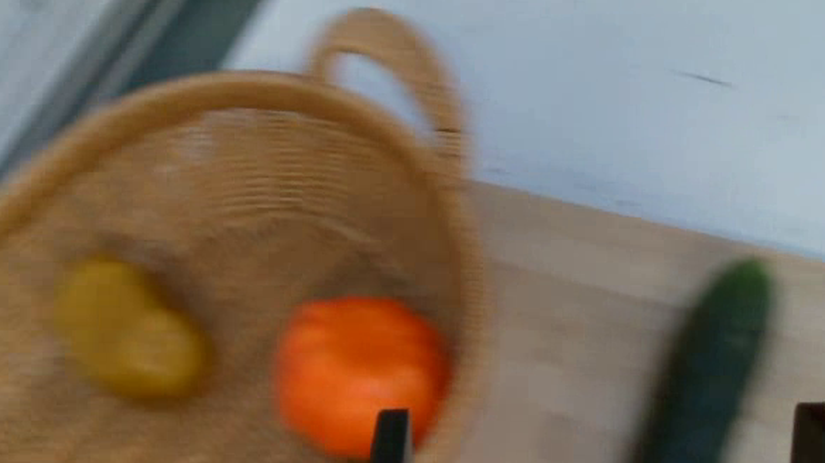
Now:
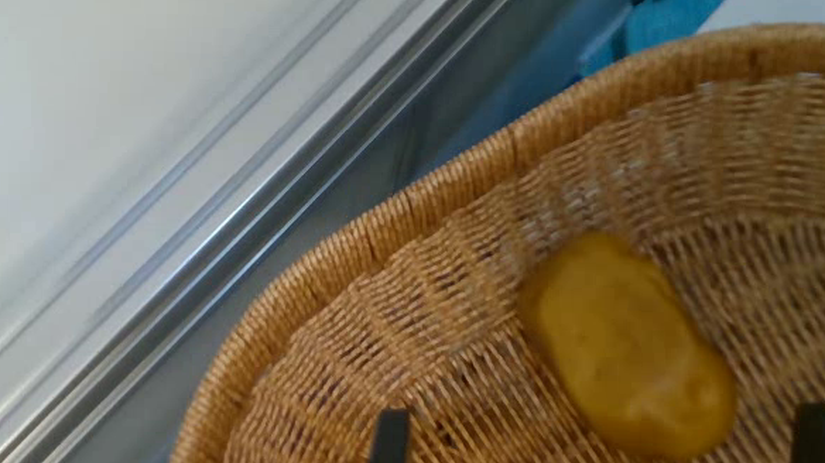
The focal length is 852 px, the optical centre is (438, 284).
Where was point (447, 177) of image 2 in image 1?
out of view
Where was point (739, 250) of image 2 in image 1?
[231, 247]
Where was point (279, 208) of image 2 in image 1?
out of view
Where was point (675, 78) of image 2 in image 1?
[123, 132]
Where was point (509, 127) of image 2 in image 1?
[5, 189]
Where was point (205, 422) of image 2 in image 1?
out of view
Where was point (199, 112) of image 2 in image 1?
out of view
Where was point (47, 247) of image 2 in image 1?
out of view
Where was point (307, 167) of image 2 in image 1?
out of view
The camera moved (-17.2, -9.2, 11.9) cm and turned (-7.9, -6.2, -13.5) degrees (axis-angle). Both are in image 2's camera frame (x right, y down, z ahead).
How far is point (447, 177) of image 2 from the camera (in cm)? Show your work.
In image 1: out of view, so can't triangulate
Estimated depth ≈ 31.4 cm
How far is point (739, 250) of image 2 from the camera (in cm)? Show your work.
In image 1: (231, 247)
Lens distortion: small
Corrected for the turn = (231, 247) rotated by (7.9, 6.2, 13.5) degrees = (351, 94)
Disparity in x = 351 − 739 = -388 px
Pixels from centre = 351 − 438 = -87 px
Depth = (focal length × move right − pixels from centre × move ahead) ÷ disparity = (852 × (-17.2) − (-87) × 11.9) ÷ (-388) = (-14654.4 − (-1035.3)) ÷ (-388) = -13619.1 ÷ (-388) = 35.1 cm
